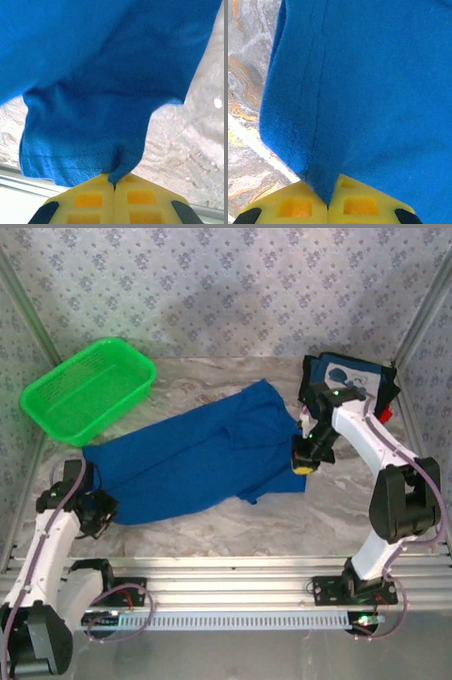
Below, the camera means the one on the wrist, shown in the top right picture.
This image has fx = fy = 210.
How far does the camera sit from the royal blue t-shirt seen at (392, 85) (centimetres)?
15.1
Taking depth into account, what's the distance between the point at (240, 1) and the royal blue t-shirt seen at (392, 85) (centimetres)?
10.7
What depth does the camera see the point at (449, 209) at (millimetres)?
210
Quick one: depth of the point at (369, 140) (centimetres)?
15.3
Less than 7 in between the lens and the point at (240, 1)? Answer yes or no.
Yes
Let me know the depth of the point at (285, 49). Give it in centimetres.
10.8
